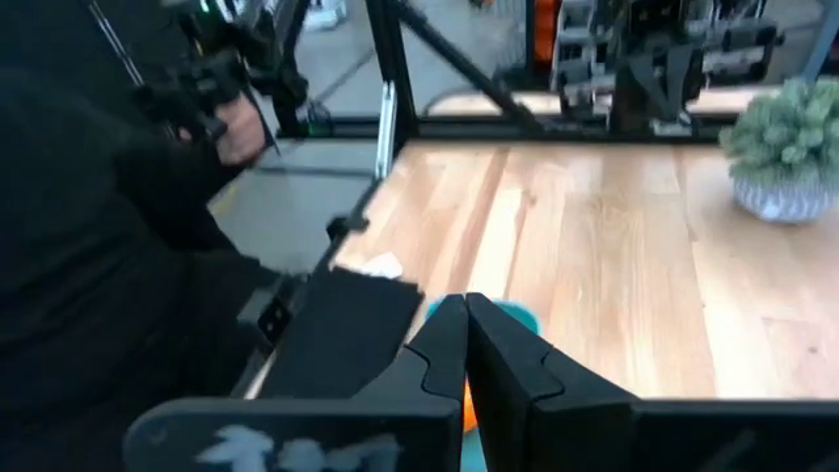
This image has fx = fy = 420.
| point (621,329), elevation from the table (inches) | 0.0 |
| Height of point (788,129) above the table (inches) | 4.5 |
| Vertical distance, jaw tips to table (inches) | 10.9 |
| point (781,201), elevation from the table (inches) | 1.5 |
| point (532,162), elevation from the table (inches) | 0.0 |
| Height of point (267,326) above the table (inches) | 1.3 |
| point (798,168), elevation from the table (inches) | 3.3 |
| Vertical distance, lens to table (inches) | 14.3 |
